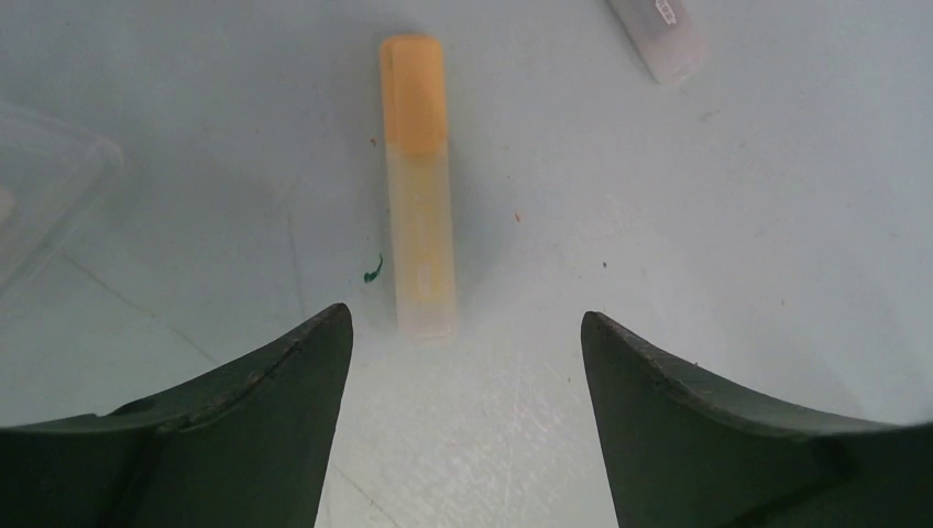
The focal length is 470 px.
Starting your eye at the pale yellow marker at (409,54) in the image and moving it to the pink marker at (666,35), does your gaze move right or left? right
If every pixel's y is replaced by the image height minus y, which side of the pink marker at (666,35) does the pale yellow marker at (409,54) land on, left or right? left
